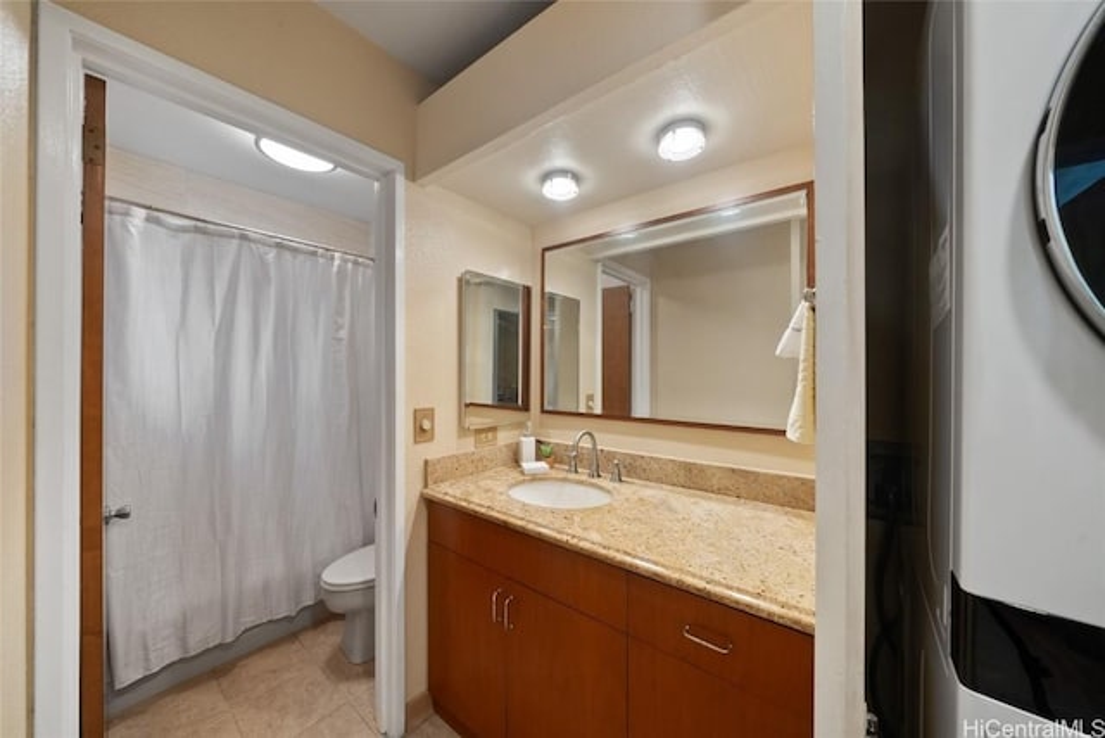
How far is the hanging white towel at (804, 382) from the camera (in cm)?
102.1
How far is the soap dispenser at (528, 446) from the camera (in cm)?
182.7
